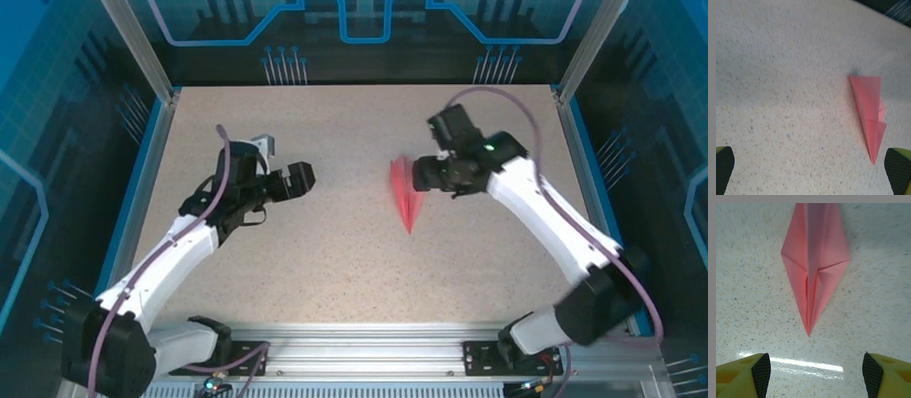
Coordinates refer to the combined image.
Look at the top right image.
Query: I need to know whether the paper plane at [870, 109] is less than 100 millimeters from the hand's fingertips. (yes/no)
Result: No.
